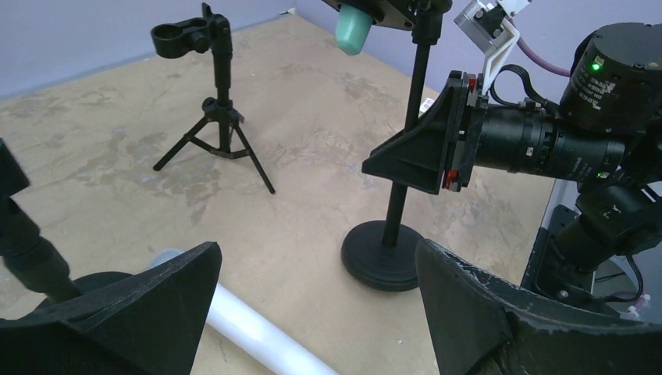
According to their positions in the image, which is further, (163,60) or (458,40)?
(458,40)

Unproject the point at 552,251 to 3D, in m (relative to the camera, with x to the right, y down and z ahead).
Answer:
(0.310, 0.086, 0.476)

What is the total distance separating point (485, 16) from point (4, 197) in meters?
0.312

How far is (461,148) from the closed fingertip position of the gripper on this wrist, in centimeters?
18.4

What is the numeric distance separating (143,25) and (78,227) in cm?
41.3

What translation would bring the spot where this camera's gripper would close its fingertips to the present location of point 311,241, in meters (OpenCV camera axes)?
(-0.023, 0.038, 0.270)

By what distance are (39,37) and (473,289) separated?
66.5 centimetres

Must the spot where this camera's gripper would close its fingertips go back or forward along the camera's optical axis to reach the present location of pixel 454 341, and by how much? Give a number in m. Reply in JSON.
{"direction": "back", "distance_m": 0.044}

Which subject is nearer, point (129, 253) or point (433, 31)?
point (433, 31)

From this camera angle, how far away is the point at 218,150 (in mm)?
458

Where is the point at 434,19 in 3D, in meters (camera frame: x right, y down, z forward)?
(0.071, -0.124, 0.241)

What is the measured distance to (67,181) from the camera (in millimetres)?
398

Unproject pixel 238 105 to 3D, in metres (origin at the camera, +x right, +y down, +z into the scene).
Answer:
(-0.163, -0.142, 0.560)

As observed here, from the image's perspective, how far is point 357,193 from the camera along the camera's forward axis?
0.488 m

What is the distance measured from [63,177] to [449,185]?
1.450 ft

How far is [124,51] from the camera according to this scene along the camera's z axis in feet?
1.942

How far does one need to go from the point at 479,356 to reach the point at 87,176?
474mm

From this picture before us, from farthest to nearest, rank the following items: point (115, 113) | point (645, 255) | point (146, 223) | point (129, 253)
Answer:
point (645, 255), point (115, 113), point (146, 223), point (129, 253)

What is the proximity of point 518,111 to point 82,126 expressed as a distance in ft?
1.754

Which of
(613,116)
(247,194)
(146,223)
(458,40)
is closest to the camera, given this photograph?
(613,116)

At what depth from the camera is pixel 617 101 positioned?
8.59 inches

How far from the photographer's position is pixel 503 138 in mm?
275

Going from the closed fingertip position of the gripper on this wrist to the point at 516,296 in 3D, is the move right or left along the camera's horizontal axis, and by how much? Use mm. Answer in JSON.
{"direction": "right", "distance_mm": 55}

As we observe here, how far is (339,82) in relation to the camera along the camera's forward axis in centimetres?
67.6

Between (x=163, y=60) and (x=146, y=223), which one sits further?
(x=163, y=60)

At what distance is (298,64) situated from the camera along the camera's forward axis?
0.688m

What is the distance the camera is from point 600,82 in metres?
0.216
